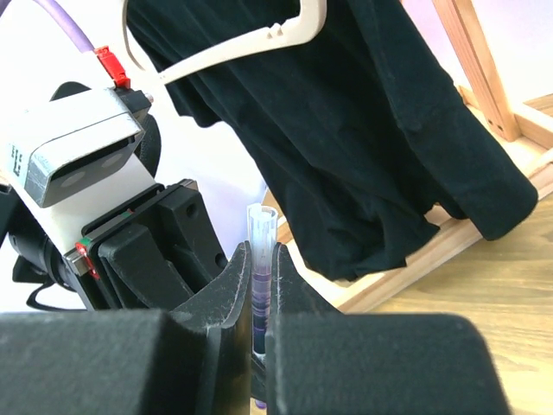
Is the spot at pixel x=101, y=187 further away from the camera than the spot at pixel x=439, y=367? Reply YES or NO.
YES
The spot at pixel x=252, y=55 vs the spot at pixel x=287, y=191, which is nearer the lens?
spot at pixel x=252, y=55
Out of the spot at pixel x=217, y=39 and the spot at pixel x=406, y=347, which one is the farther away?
spot at pixel x=217, y=39
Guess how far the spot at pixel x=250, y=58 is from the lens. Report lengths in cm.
31.0
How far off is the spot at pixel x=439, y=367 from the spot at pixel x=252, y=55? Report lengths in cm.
31.7
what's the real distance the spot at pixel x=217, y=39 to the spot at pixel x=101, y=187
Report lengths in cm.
21.8
